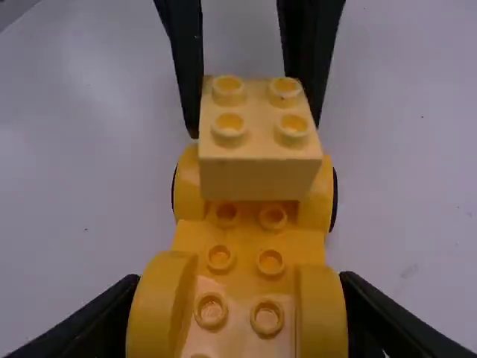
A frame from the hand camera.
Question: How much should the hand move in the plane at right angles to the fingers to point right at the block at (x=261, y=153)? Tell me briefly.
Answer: Adjust 0.5 centimeters to the right and 4.8 centimeters up.

